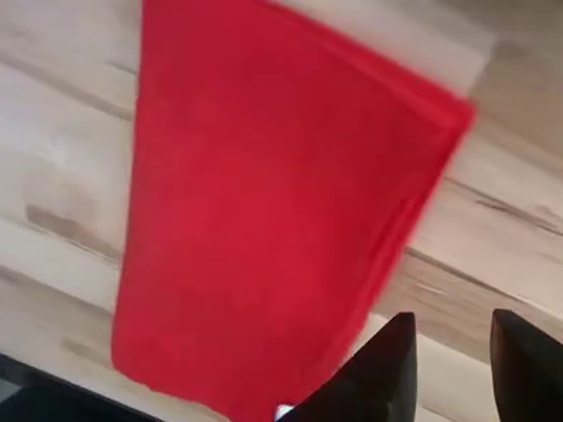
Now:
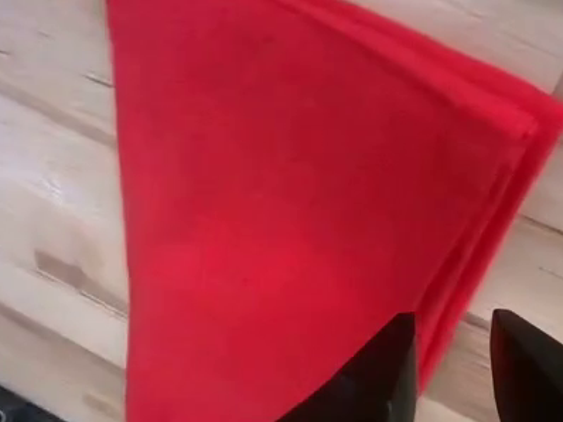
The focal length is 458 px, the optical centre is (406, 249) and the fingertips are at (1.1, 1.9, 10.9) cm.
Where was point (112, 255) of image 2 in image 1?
[111, 210]
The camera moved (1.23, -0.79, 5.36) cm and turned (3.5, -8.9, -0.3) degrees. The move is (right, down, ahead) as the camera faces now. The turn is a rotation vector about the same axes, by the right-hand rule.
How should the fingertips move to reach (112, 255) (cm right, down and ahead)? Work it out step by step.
Same point in image 1: (111, 210)
Lens distortion: small
Without the rotation = (111, 210) rotated by (-3.5, 8.9, 0.3) degrees = (204, 239)
Disparity in x = 204 - 112 = 92 px
Pixels from centre = 204 - 406 = -202 px
Depth = (focal length · move right - pixels from centre · move ahead) / disparity = (458 · 1.23 - (-202) · 5.36) / 92 = (563.34 - (-1082.72)) / 92 = 1646.06 / 92 = 17.9 cm
Right of the camera ≈ -11.7 cm
Down from the camera ≈ 0.2 cm
Offset = (right, down, depth) - fingertips = (-11.7, 0.2, 17.9) - (1.1, 1.9, 10.9) = (-12.8, -1.7, 7.0) cm
Between the fingers? no
